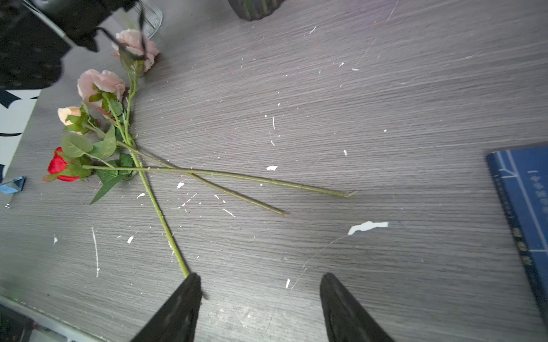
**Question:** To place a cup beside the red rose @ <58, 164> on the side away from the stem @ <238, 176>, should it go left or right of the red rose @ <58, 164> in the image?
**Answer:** left

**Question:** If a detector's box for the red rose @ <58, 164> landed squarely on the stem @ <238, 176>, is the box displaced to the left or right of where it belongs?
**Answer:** right

